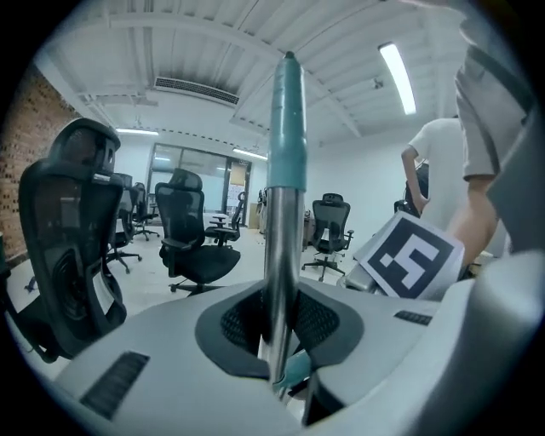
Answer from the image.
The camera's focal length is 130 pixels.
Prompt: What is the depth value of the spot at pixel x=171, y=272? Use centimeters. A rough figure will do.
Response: Its depth is about 68 cm.

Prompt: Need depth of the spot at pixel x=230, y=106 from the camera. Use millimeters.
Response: The camera is 1762 mm from the spot at pixel x=230, y=106.

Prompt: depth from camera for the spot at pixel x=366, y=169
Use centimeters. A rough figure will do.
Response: Around 239 cm.

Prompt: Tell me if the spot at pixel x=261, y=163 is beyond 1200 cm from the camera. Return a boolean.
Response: False

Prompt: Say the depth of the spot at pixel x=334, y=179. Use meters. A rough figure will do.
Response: The spot at pixel x=334, y=179 sits about 3.01 m away.

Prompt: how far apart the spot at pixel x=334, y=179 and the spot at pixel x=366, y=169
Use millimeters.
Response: 816 mm

